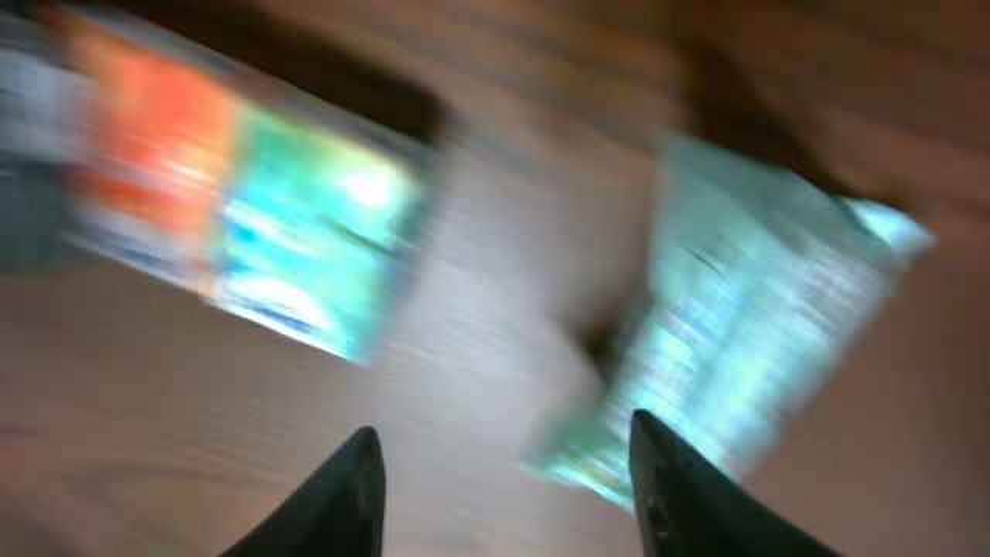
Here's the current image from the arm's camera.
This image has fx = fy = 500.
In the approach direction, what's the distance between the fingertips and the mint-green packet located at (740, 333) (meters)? 0.04
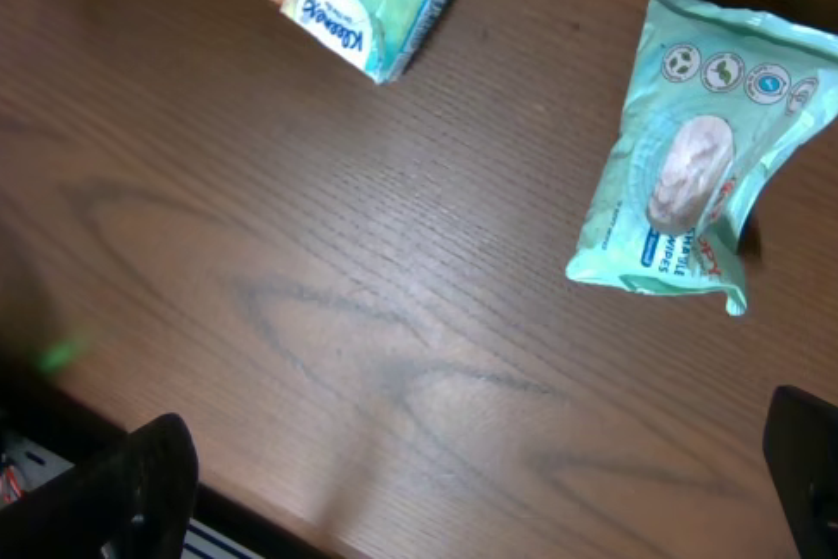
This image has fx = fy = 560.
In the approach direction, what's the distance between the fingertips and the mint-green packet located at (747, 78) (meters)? 0.13
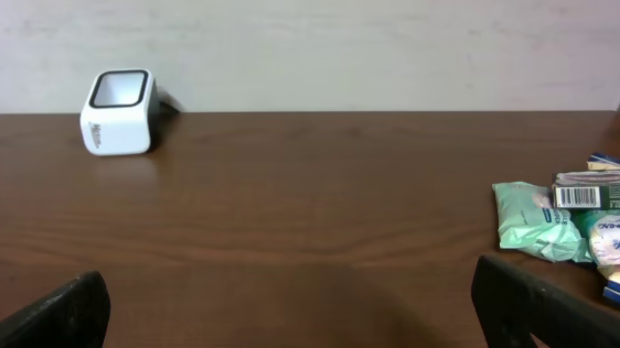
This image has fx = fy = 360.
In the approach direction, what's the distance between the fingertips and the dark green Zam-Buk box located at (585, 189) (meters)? 0.22
